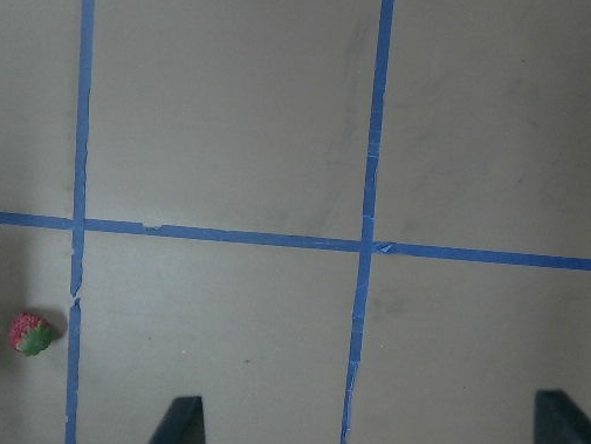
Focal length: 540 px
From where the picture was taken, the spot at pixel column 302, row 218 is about 458 mm away.
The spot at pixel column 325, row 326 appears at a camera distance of 470 mm.
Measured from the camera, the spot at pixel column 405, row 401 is 475 mm away.
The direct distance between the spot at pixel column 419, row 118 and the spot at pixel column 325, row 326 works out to 192 mm.
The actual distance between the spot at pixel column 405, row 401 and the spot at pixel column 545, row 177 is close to 226 mm.
